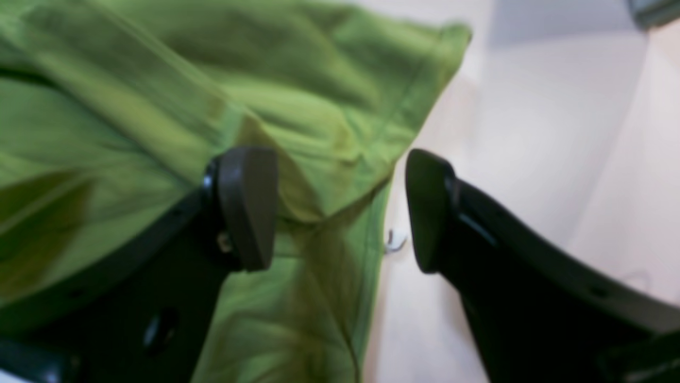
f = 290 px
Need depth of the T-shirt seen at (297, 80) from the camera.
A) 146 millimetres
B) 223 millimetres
A
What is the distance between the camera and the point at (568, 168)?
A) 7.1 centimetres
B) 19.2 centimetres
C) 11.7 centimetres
B
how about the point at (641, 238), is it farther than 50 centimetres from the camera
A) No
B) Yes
A
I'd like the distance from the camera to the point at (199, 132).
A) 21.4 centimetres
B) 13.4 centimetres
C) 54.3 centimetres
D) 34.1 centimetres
B
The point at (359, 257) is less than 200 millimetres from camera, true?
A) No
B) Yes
B
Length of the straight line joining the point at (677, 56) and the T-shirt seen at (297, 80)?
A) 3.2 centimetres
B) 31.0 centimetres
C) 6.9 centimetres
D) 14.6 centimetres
B
